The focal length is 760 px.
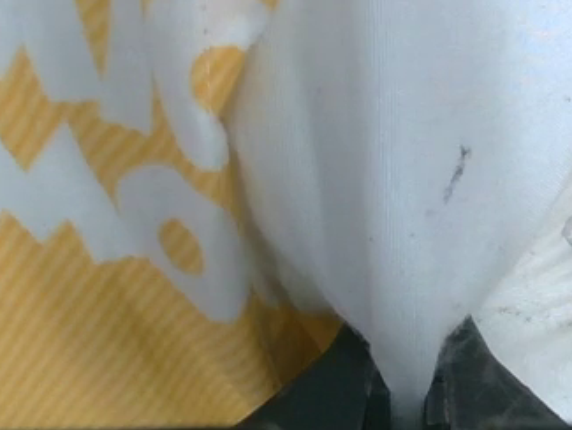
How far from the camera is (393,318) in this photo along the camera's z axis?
112 millimetres

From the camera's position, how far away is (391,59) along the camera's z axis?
0.12 m

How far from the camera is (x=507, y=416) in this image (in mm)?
80

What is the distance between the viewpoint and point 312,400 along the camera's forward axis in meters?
0.09

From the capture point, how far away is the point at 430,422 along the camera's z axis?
83 millimetres

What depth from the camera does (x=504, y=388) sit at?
0.09m

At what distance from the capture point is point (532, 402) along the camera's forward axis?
8.2cm
